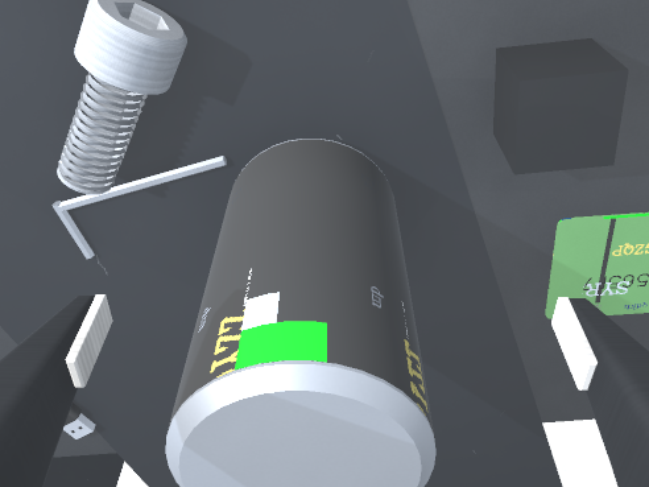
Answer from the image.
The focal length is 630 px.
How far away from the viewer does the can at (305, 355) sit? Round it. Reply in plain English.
Close to 14 centimeters.

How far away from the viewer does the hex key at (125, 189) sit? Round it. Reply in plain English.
Close to 24 centimeters.

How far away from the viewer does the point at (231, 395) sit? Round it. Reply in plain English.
Close to 14 centimeters.

